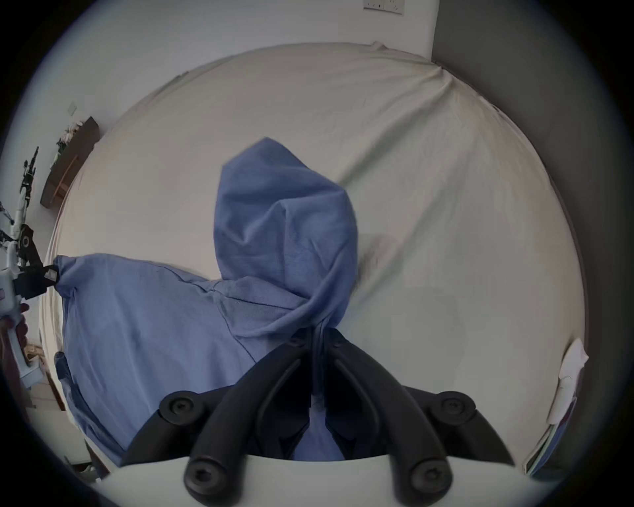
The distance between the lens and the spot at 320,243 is 117 millimeters.
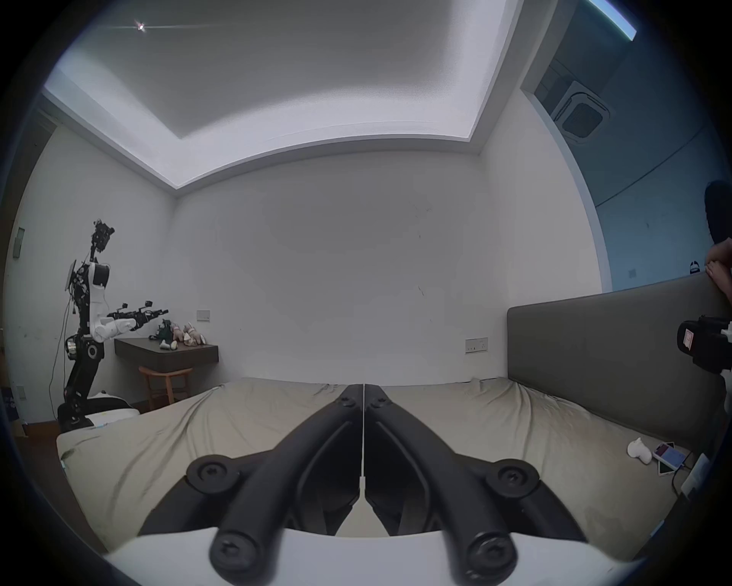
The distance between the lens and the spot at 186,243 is 1679 millimeters.
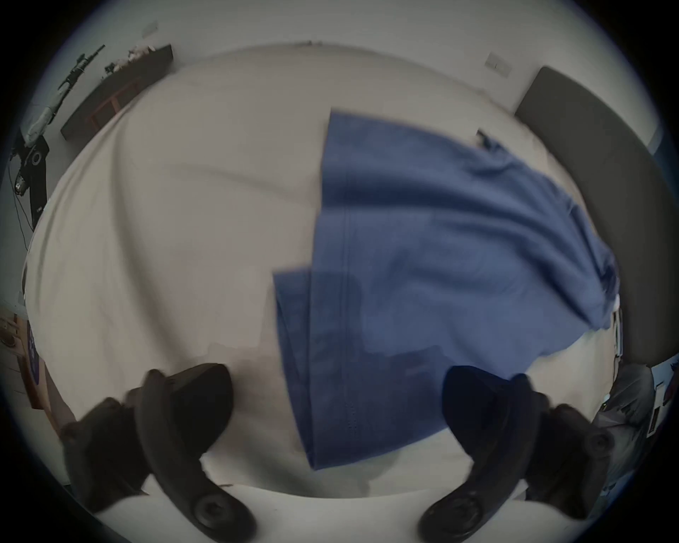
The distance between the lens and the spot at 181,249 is 111 millimeters.
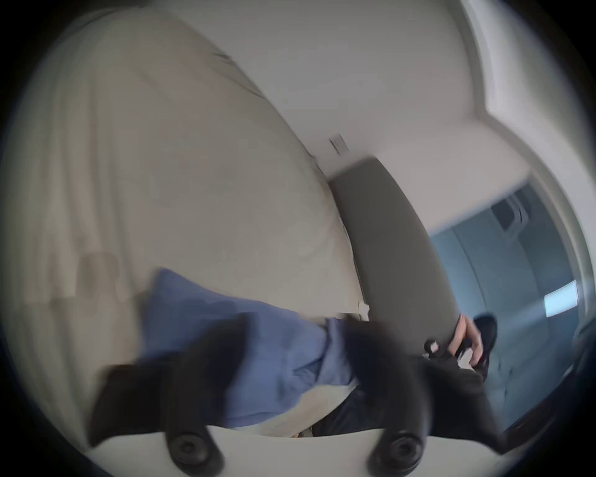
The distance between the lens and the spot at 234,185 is 324 millimeters.
